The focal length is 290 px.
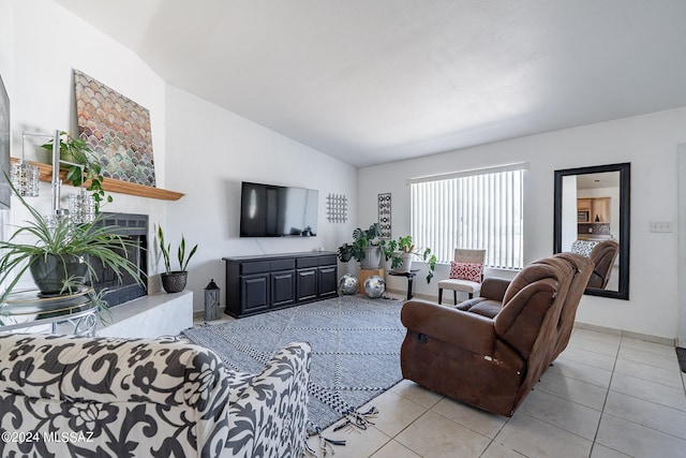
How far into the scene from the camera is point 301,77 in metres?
3.14

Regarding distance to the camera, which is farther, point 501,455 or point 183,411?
point 501,455

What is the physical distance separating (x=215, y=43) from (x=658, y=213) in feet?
15.7

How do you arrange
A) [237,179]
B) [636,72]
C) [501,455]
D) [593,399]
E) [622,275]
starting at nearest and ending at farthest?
1. [501,455]
2. [593,399]
3. [636,72]
4. [622,275]
5. [237,179]

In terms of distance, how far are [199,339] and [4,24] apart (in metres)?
2.78

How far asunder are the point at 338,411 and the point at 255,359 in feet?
3.37

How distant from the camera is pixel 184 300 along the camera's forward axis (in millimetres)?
3301

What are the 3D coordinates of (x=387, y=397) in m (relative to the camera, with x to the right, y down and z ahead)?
(0.31, 1.18, 2.07)

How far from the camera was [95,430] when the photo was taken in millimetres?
655

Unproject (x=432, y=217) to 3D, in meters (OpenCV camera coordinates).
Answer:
(1.51, -0.20, 4.96)

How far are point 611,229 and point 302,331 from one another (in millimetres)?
3673

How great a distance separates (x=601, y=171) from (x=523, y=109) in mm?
1194

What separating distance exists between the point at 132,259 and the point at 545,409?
3895 millimetres

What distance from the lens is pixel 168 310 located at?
303 centimetres

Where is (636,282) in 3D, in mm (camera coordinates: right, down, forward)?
(3199, 585, 3211)

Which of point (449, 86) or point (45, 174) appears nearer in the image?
point (45, 174)

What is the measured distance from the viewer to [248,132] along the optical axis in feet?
14.4

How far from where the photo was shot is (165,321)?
2.98 m

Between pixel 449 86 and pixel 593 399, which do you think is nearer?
pixel 593 399

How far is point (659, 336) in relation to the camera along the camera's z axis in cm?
307

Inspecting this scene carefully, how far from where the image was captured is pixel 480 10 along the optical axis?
6.66 ft

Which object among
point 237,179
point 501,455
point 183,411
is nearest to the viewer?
point 183,411

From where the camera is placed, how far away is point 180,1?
2.34 metres
